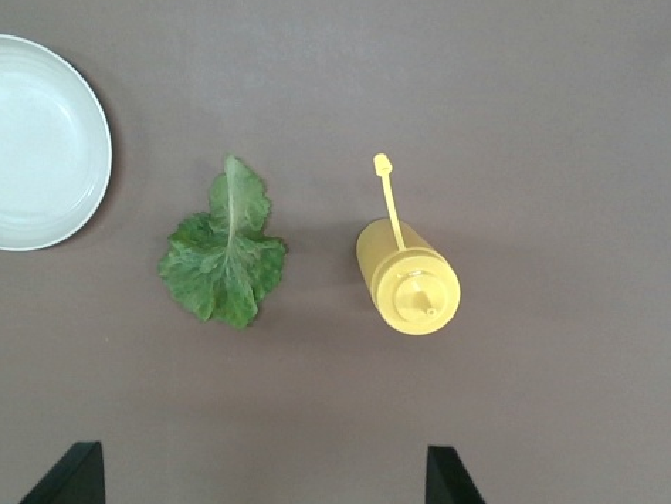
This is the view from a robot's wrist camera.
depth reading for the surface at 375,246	47.3 cm
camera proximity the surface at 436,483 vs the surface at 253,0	the surface at 436,483
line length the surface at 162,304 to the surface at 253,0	31.1 cm
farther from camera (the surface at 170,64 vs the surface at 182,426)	the surface at 182,426
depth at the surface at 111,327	56.5 cm
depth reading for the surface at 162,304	56.3 cm
